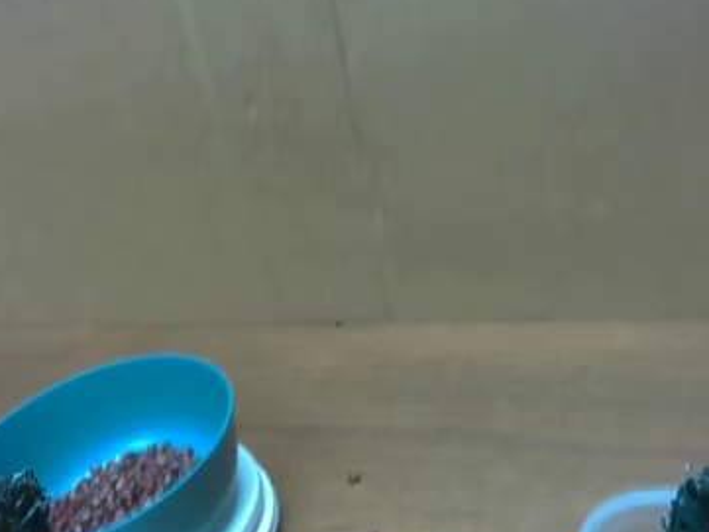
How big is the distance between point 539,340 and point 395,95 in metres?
0.245

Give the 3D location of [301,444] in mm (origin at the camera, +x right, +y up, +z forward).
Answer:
(-41, -138, 492)

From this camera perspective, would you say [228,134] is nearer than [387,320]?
Yes

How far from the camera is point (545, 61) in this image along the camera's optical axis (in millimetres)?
481

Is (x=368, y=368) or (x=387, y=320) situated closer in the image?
(x=368, y=368)

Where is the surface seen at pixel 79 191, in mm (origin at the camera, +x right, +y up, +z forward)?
(-291, 79, 679)

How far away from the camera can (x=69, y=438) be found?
1.430 ft

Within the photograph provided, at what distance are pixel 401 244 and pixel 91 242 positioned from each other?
35.5 centimetres

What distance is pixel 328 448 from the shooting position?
0.483 m

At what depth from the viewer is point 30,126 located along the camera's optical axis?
0.661m

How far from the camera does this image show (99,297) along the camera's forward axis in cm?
74.5

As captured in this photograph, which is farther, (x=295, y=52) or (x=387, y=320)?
(x=387, y=320)

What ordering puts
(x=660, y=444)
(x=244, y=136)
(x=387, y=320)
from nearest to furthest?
(x=660, y=444)
(x=244, y=136)
(x=387, y=320)

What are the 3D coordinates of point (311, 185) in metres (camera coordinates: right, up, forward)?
(-0.040, 0.074, 0.591)

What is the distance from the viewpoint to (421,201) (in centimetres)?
56.5

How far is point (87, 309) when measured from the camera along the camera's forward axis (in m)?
0.760

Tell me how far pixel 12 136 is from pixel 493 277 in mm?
516

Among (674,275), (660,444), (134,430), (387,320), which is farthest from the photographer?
(387,320)

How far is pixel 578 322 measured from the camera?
0.572 meters

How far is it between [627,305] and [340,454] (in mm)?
281

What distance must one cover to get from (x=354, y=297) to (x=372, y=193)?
11.4 cm

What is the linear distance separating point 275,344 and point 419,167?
0.230 m

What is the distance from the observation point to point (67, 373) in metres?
0.671
